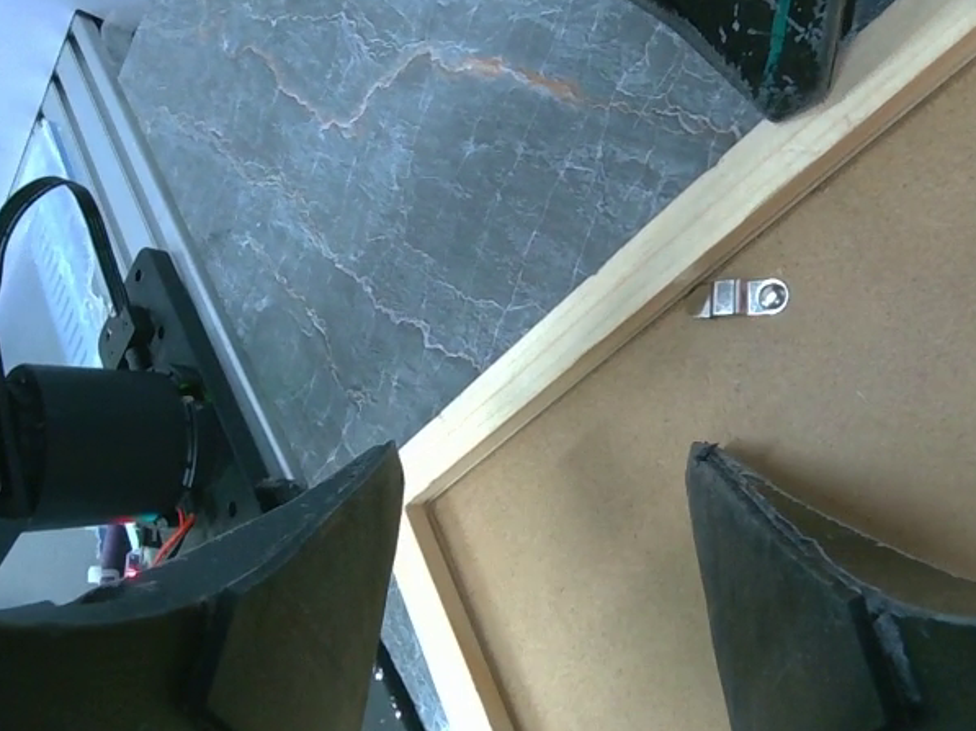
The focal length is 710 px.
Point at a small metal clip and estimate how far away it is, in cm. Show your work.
Pixel: (739, 296)
Edges: (704, 299), (788, 296)
Apparent size = sqrt((788 - 704)^2 + (299 - 296)^2) = 84 px
Actual size ≈ 1.7 cm
Distance = focal length * actual size / apparent size = 710 * 1.7 / 84 = 14.4 cm
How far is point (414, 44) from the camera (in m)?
0.240
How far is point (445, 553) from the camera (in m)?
0.201
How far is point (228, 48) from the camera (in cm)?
31.8
